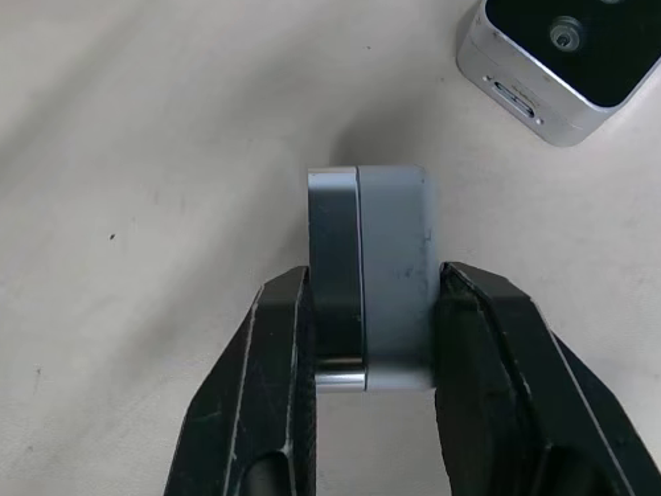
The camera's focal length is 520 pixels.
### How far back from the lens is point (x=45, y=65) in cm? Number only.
13.9

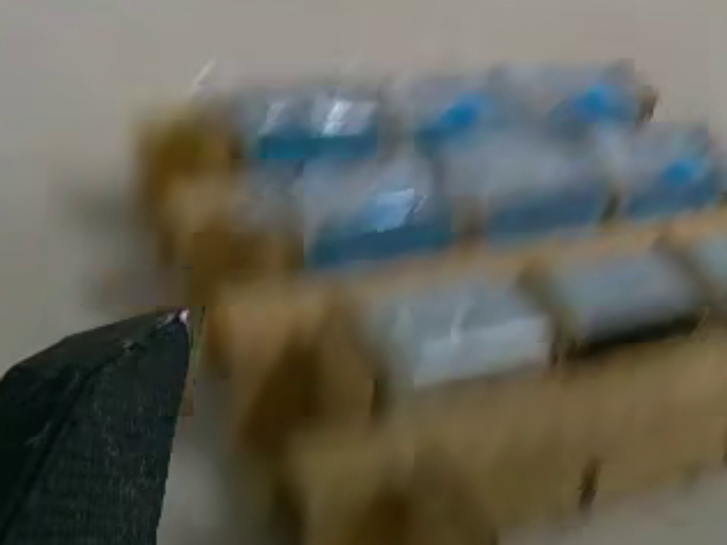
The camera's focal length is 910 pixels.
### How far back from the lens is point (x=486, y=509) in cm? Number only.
18.7

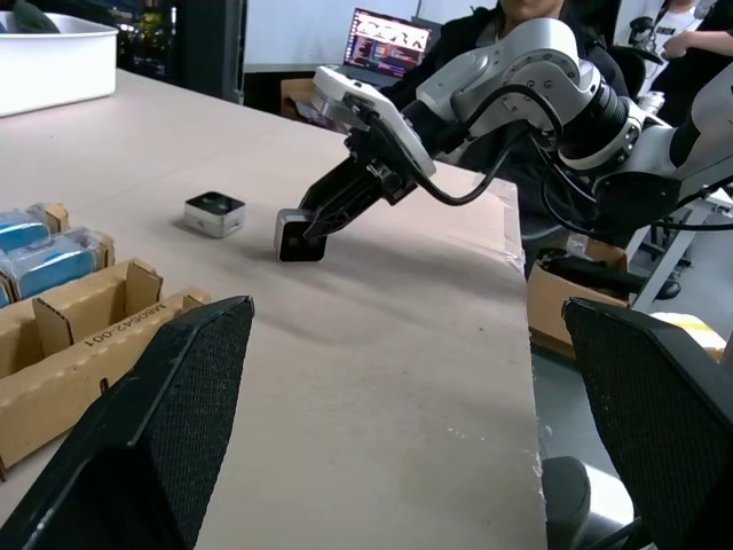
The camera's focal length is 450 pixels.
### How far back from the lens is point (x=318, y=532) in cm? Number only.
19.0

